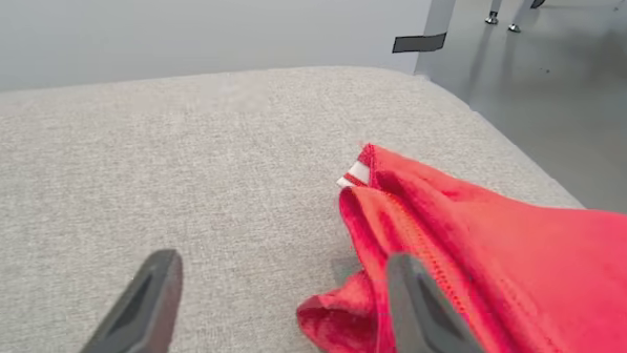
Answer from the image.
(1) Is it the red jersey at x=593, y=336 or point x=352, y=146 that's closer to the camera? Format: JSON
Solution: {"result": "red jersey at x=593, y=336"}
(2) Is point x=210, y=128 less than 70 cm from the camera? Format: JSON
Solution: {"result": true}
(3) What's the depth to point x=429, y=231 in centimeters? Format: JSON
Solution: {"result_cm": 19.8}
(4) Estimate depth: point x=203, y=236. I need it in centimeters. Format: JSON
Solution: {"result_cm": 23.4}
(5) Please tell me the depth of point x=255, y=211 as seen from the camera. I need it in centimeters. Format: JSON
Solution: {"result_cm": 25.5}
